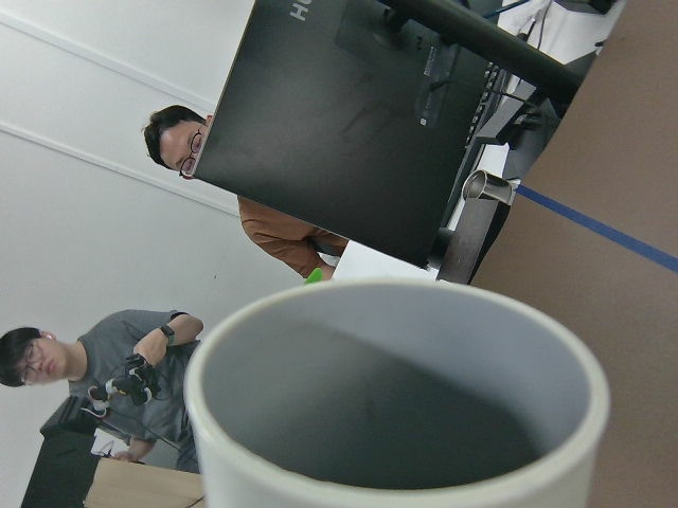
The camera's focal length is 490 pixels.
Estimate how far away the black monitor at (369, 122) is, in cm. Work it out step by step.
Physical span ≈ 31.6 cm
Endpoints: (229, 72), (461, 156)
Apparent span = √((461 - 229)² + (156 - 72)²) = 247 px
Distance from the camera = focal length × physical span / apparent span = 490 × 31.6 / 247 = 62.7 cm
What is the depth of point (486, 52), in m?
0.581
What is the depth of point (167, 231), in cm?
240.3
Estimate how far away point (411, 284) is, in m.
0.138
